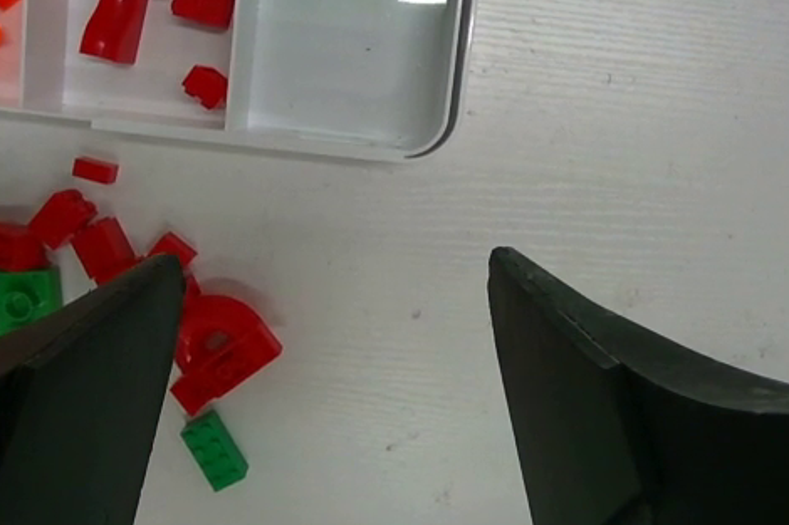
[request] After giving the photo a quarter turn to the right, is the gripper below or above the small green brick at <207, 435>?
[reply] below
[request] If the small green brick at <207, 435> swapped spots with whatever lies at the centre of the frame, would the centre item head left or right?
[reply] left
